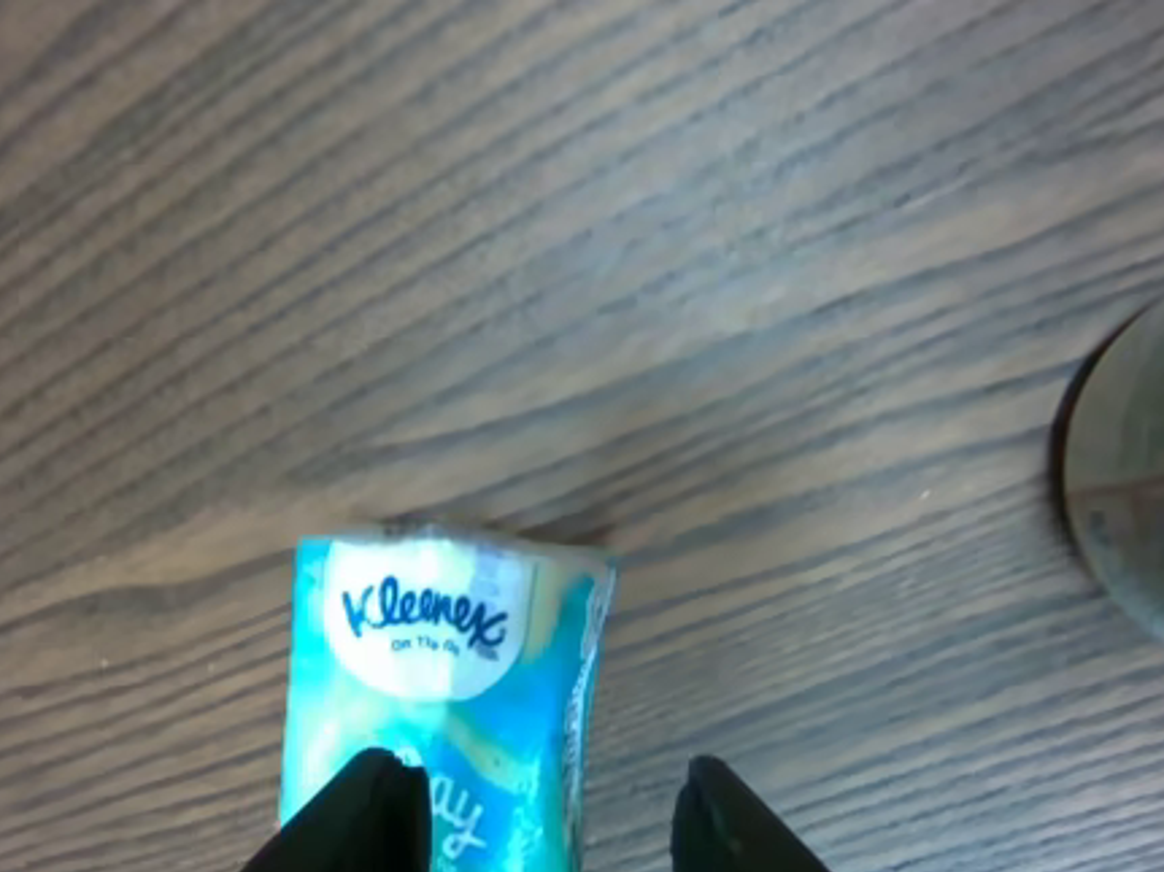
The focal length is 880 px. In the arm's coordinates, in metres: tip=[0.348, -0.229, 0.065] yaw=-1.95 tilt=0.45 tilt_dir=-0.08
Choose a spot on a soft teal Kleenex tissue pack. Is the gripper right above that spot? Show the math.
Soft teal Kleenex tissue pack: at (446, 616)
Spot straight below the gripper: (575, 694)
Gap right in the picture ≈ -0.019 m
Gap up in the picture ≈ 0.013 m
Picture right, in the arm's axes = (cos(yaw), sin(yaw)) = (cos(-1.95), sin(-1.95)) = (-0.370, -0.929)
Picture up, in the arm's axes = (-sin(yaw), cos(yaw)) = (0.929, -0.370)
Move = gap right × picture right + gap up × picture up = -0.019 × (-0.370, -0.929) + 0.013 × (0.929, -0.370) = (0.019, 0.013) m
New position = tip + move = (0.348, -0.229) + (0.019, 0.013) = (0.367, -0.216) m
Distance to move = √(0.019² + 0.013²) = 0.023 m
Lined up (within 0.02 m)? 0.023 ≥ 0.02, so no
